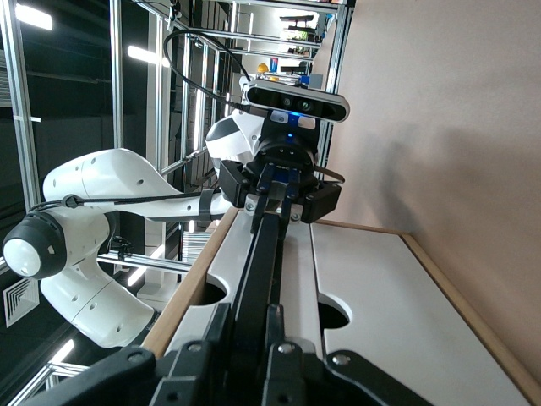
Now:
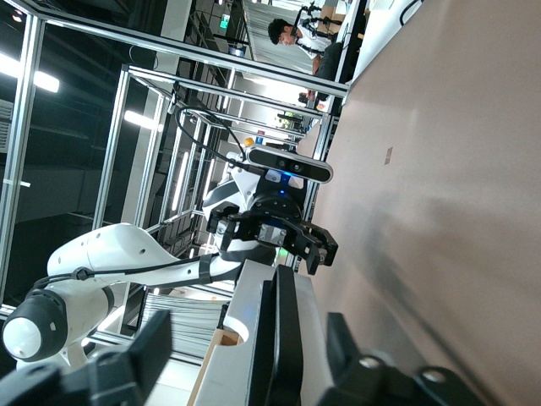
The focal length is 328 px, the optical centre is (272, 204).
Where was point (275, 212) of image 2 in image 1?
moved
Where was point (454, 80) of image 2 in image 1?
out of view
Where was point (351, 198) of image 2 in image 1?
[375, 70]
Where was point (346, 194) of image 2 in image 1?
[369, 70]
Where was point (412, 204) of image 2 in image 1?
[456, 17]
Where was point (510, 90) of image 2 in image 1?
out of view
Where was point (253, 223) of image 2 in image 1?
moved
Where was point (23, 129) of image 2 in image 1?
[18, 60]
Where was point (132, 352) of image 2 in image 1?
on the gripper
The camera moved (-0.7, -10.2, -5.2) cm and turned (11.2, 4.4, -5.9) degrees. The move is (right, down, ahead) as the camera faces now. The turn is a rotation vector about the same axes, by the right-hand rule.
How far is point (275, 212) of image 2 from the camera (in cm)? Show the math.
Match in image 1: it moved, so can't triangulate
Estimated depth ≈ 38.6 cm
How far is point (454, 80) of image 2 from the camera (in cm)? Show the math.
Match in image 1: out of view, so can't triangulate
Estimated depth ≈ 39.2 cm
